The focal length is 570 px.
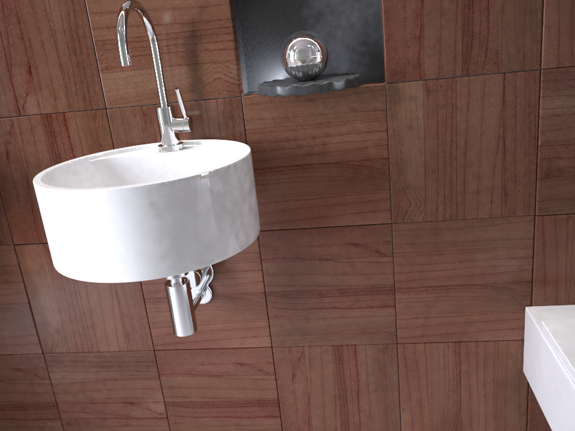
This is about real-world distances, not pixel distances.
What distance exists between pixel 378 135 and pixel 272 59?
1.03ft

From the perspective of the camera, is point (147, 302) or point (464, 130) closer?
point (464, 130)

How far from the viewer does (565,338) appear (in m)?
1.15

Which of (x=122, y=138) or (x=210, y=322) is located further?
(x=210, y=322)

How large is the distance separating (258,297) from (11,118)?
72 centimetres

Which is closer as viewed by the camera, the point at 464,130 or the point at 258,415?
the point at 464,130

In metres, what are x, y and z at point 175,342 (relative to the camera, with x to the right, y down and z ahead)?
(-0.29, 0.33, 1.49)

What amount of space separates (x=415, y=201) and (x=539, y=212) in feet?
0.89

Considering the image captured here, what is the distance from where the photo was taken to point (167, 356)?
4.94ft

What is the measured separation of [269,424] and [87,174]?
0.81 meters

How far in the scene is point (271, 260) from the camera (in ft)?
4.55

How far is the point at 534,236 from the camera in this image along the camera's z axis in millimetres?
1292

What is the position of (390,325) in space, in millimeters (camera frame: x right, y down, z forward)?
(253, 270, 1403)

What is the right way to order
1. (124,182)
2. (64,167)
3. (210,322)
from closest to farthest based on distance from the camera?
(64,167) < (124,182) < (210,322)

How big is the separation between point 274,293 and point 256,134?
40cm

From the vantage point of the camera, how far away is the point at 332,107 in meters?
1.25

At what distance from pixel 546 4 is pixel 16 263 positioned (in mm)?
1366

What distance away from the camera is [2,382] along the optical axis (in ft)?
5.24

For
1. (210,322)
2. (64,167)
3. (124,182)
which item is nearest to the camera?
(64,167)

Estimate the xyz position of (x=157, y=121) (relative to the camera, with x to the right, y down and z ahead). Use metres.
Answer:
(-0.28, -0.20, 1.25)

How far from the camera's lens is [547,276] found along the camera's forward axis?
1314mm

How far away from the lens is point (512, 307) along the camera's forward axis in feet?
4.44

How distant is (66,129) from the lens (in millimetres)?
1339
